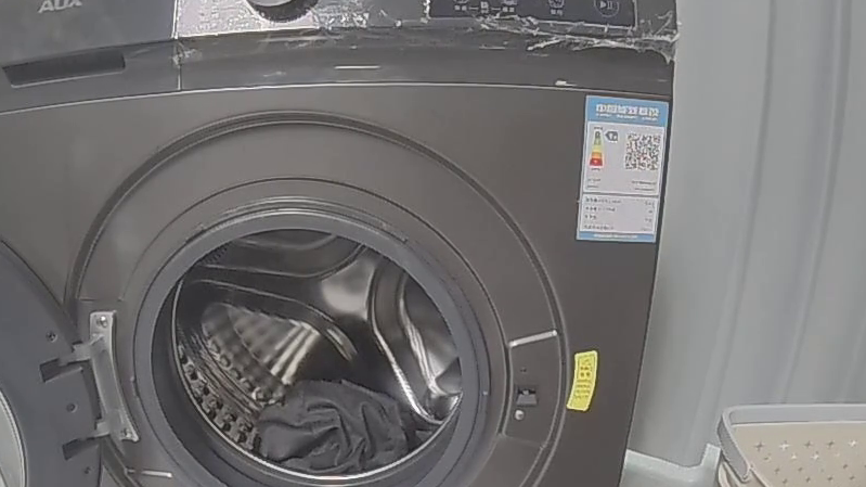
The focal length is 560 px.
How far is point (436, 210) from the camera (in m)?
0.434
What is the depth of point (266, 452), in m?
0.625
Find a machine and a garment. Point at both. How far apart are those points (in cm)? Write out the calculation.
Machine: at (283, 344), depth ≈ 71.5 cm
Garment: at (326, 424), depth ≈ 63.4 cm
Offset across the image ≈ 11.0 cm
Depth offset = 71.5 − 63.4 = 8.1 cm
Total distance = √(offset across the image² + depth offset²) = √(11.0² + 8.1²) = 13.7 cm
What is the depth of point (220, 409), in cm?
61.4
